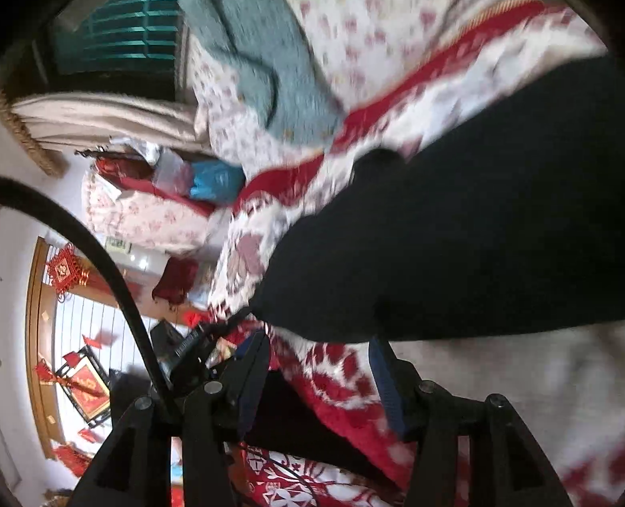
**Camera-to-point at 147,159 range? Round it. Don't use digits.**
one hundred seven centimetres

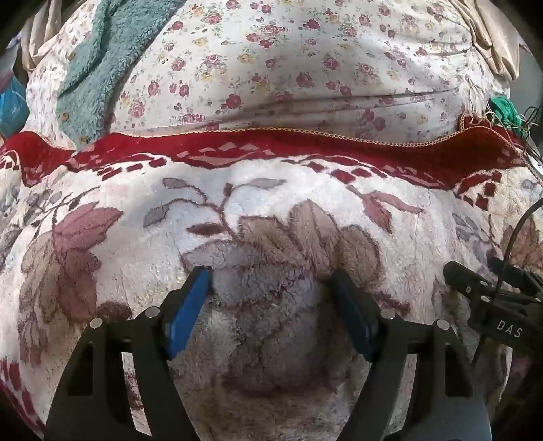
**Camera-to-flowered sheet seen at 288,68 range? Round it. Don't use digits.**
twenty-seven centimetres

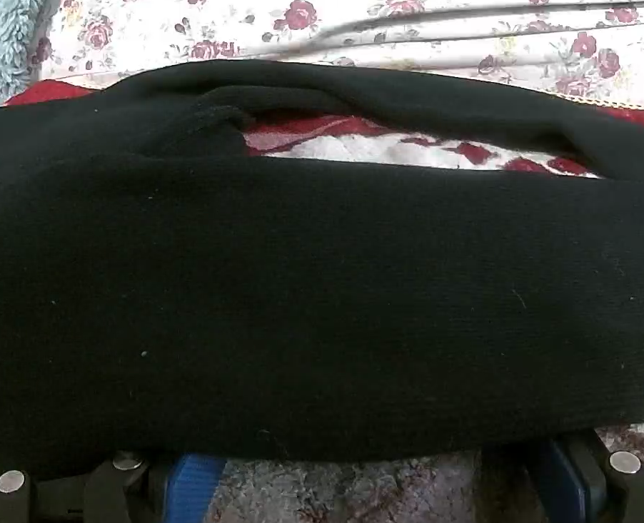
**Camera-to-point at 128,286 range? Round it. Don't use digits.**
eleven centimetres

